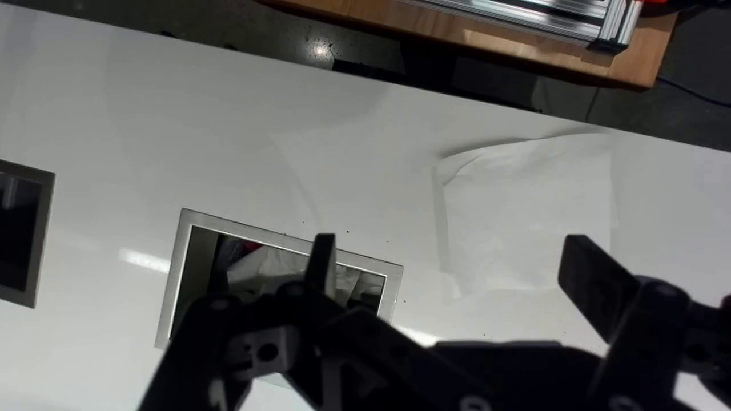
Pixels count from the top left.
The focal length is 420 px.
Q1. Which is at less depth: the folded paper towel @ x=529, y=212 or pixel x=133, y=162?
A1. From the camera's viewpoint, the closer of the folded paper towel @ x=529, y=212 and pixel x=133, y=162 is the folded paper towel @ x=529, y=212.

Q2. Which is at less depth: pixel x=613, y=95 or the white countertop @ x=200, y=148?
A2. From the camera's viewpoint, the closer of pixel x=613, y=95 and the white countertop @ x=200, y=148 is the white countertop @ x=200, y=148.

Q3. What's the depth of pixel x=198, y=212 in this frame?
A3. In this image, the depth of pixel x=198, y=212 is roughly 20.9 in.

